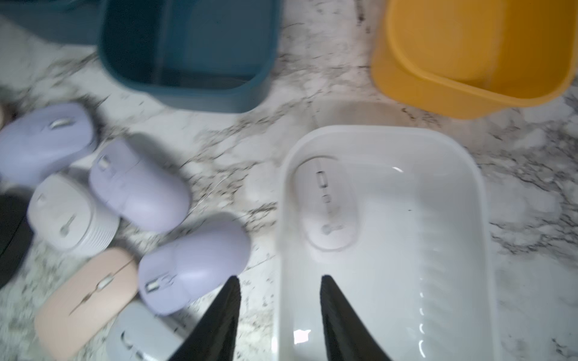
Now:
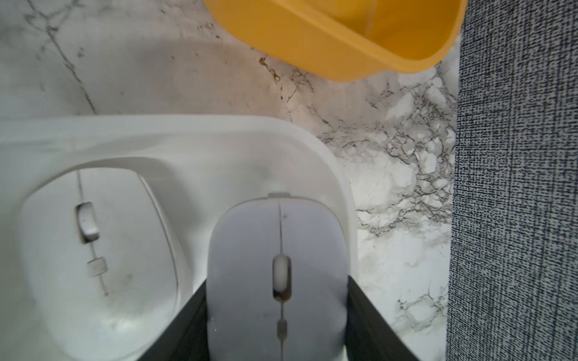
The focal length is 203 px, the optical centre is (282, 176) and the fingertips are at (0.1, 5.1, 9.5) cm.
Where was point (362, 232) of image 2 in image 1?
[493, 244]
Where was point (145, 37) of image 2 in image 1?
[343, 101]
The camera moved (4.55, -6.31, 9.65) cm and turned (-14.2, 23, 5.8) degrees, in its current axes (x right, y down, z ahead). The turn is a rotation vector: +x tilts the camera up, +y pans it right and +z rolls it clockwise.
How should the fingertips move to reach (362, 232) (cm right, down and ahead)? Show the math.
Same point in image 1: (493, 244)
Lens distortion: small
Without the rotation = (493, 244) rotated by (14.2, -23, -5.8) degrees = (367, 169)
Shift in y = 169 − 232 = -63 px
Pixels from centre = 169 − 176 = -7 px
Depth = (focal length × move down − pixels from centre × move ahead) / shift = (203 × (-6.31) − (-7) × 9.65) / (-63) = (-1280.93 − (-67.55)) / (-63) = -1213.38 / (-63) = 19.3 cm
Right of the camera ≈ 7.6 cm
Down from the camera ≈ 5.0 cm
Offset = (right, down, depth) − fingertips = (7.6, 5.0, 19.3) − (0.1, 5.1, 9.5) = (7.5, -0.1, 9.8) cm
Between the fingers? no
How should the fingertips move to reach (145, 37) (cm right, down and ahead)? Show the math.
Same point in image 1: (343, 101)
Lens distortion: small
Without the rotation = (343, 101) rotated by (14.2, -23, -5.8) degrees = (250, 38)
Shift in x = 250 − 145 = 105 px
Pixels from centre = 250 − 282 = -32 px
Depth = (focal length × move right − pixels from centre × move ahead) / shift = (203 × 4.55 − (-32) × 9.65) / 105 = (923.65 − (-308.8)) / 105 = 1232.45 / 105 = 11.7 cm
Right of the camera ≈ -8.0 cm
Down from the camera ≈ -7.5 cm
Offset = (right, down, depth) − fingertips = (-8.0, -7.5, 11.7) − (0.1, 5.1, 9.5) = (-8.1, -12.6, 2.2) cm
Between the fingers? no
